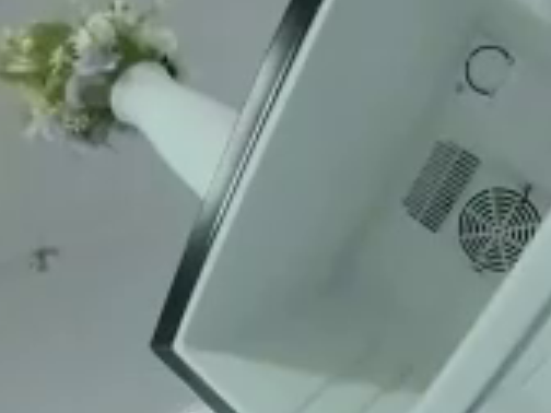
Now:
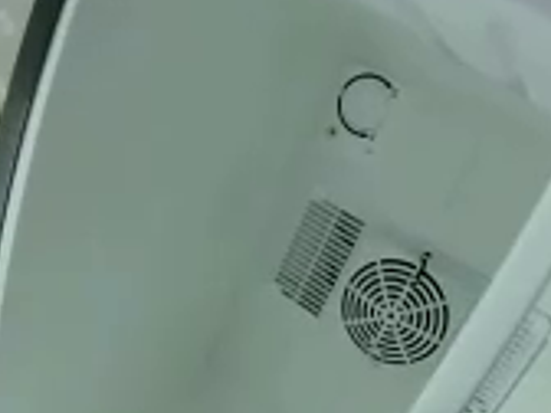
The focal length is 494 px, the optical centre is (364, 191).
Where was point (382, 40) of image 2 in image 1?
[511, 24]
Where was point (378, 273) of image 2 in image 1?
[490, 199]
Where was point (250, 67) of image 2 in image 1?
[417, 37]
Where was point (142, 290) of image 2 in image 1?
[320, 197]
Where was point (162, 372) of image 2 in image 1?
[311, 269]
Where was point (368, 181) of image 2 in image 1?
[486, 128]
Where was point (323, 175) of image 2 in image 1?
[449, 122]
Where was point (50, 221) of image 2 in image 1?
[289, 136]
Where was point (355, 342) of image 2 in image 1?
[466, 252]
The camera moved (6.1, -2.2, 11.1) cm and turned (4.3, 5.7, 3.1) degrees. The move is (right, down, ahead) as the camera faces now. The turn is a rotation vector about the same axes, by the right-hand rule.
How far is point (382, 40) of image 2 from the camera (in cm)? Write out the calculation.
Match in image 1: (511, 24)
Lens distortion: too large to triangulate
Depth by eye ≈ 32.0 cm
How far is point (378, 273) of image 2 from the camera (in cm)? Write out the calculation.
Match in image 1: (490, 199)
Lens distortion: small
Without the rotation = (490, 199) rotated by (-4.3, -5.7, -3.1) degrees = (440, 230)
Parallax in x = 440 - 378 = 62 px
Pixels from centre = 440 - 364 = 76 px
Depth = (focal length × move right - pixels from centre × move ahead) / parallax = (494 × 6.1 - 76 × 11.1) / 62 = (3013.4 - 843.6) / 62 = 2169.8 / 62 = 35.0 cm
